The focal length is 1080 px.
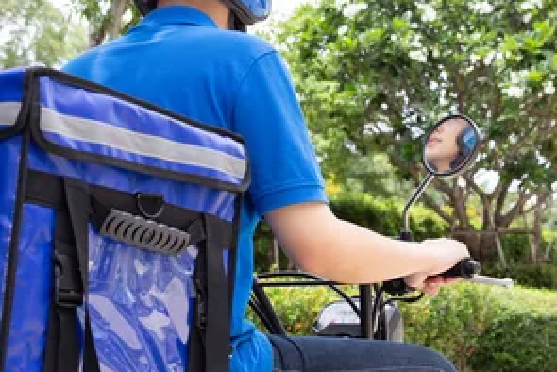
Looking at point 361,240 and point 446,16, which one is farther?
point 446,16

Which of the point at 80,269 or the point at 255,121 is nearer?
the point at 80,269

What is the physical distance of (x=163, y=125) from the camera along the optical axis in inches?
69.0

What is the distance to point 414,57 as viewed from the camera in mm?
14536

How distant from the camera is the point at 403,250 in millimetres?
2219

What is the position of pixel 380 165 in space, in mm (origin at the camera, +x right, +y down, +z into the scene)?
(2650, -541, 28445)

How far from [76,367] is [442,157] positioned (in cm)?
138

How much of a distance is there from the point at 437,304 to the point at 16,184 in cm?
795

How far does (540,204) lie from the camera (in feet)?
60.9

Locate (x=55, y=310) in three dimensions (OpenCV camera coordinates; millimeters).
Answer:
(-333, 187, 1595)

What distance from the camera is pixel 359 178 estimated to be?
29460 mm

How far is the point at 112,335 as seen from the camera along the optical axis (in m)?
1.69

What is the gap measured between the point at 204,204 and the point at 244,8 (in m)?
0.61

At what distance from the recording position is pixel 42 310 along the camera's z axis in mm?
1572

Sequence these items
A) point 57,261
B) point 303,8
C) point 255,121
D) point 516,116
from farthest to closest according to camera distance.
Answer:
point 303,8
point 516,116
point 255,121
point 57,261

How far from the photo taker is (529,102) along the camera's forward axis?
1487cm

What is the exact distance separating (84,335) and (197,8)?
87 cm

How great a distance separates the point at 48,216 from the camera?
62.3 inches

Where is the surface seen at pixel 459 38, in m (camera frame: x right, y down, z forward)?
(2.43, -1.98, 14.72)

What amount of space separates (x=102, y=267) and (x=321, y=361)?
0.67 m

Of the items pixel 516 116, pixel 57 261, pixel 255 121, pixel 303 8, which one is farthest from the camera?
pixel 303 8

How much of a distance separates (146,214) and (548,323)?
944 centimetres

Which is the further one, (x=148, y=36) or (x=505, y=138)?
(x=505, y=138)
